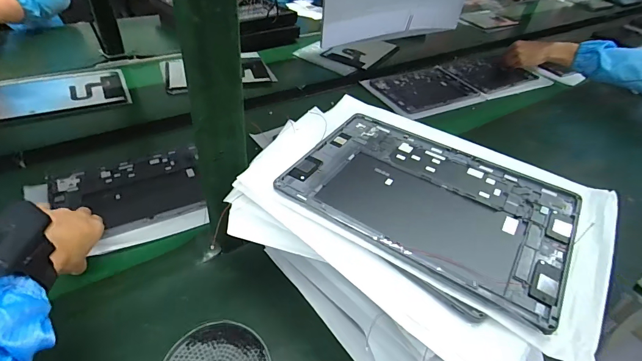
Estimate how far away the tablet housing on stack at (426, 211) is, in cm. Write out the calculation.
Edges: (276, 177), (561, 298)
Actual size ≈ 30.6 cm
Size in pixels = sqrt((561 - 276)^2 + (298 - 177)^2) = 310 px
Focal length ≈ 350 px
Distance from the camera = focal length * actual size / size in pixels = 350 * 30.6 / 310 = 34.5 cm
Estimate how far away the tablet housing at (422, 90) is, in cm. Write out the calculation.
Edges: (368, 81), (477, 96)
Actual size ≈ 29.2 cm
Size in pixels = sqrt((477 - 368)^2 + (96 - 81)^2) = 110 px
Distance from the camera = focal length * actual size / size in pixels = 350 * 29.2 / 110 = 92.9 cm
